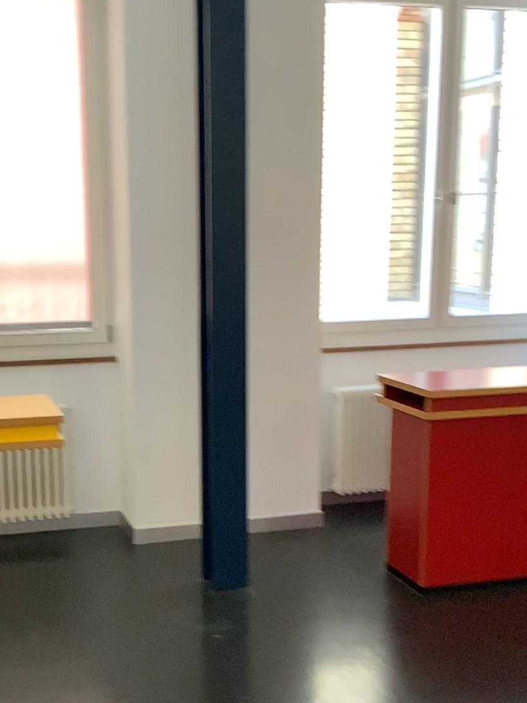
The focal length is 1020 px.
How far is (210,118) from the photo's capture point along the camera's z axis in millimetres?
4246

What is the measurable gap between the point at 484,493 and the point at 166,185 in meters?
2.03

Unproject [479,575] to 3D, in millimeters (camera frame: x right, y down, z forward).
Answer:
(945, 979, 4489)

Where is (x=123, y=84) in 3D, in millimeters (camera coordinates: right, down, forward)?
(-664, -1258, 4938)

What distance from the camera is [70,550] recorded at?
4.86 metres

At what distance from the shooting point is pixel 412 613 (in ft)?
13.5

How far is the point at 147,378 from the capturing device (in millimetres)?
4976

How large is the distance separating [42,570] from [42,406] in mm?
1101

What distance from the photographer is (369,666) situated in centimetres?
362

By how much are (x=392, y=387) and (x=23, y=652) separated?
6.60 feet

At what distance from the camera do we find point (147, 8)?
487 centimetres

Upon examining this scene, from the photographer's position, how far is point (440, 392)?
181 inches

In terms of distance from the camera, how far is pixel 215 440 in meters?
4.35

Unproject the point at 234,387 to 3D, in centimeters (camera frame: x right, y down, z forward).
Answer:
(-12, 15, 431)

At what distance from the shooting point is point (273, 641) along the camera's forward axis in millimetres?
3814
